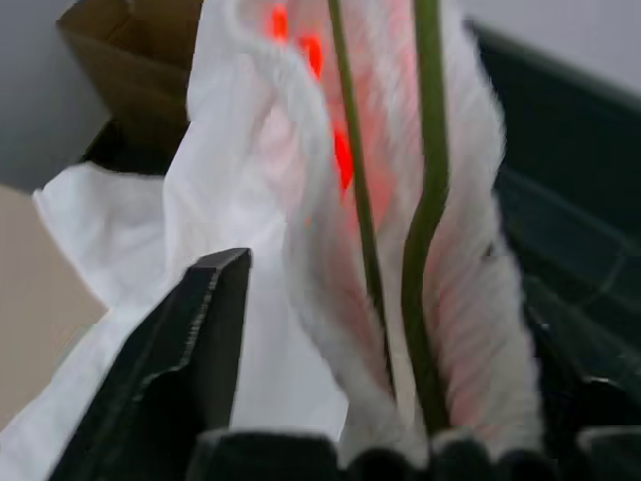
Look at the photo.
The camera sees the spot at pixel (55, 340) at a depth of 259 millimeters.
The camera sees the spot at pixel (224, 420) at a depth of 75 millimeters.
The camera sees the spot at pixel (454, 466) at a depth of 54 millimeters.
The camera sees the spot at pixel (198, 176) at a depth of 211 millimeters.
The camera sees the spot at pixel (88, 306) at a depth of 268 millimeters.
The camera sees the spot at pixel (88, 263) at a depth of 273 millimeters.
